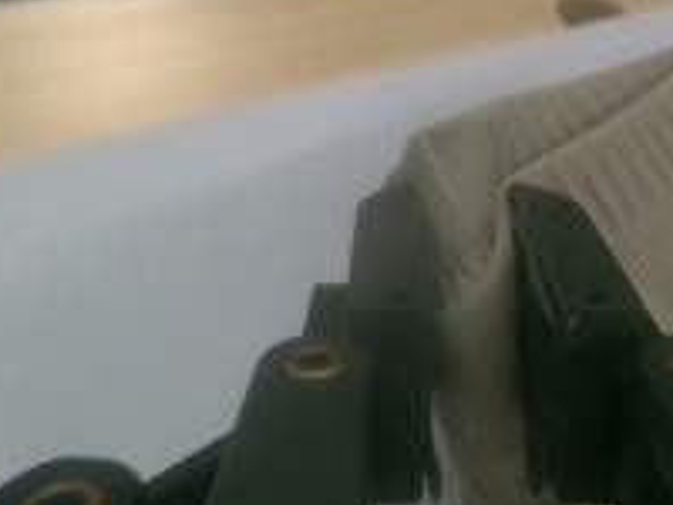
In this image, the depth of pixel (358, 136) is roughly 254 millimeters.
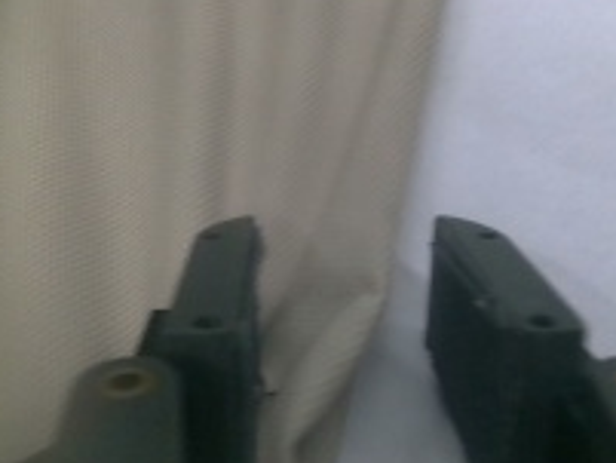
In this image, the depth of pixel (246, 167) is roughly 121 millimeters.
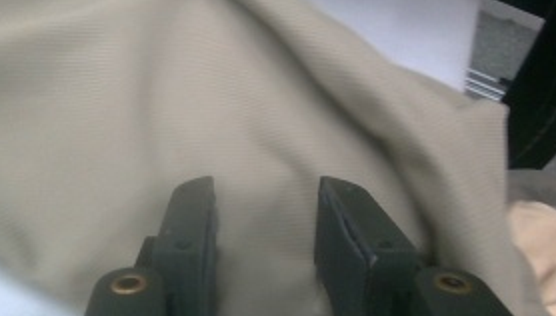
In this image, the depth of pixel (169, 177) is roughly 103 millimeters.
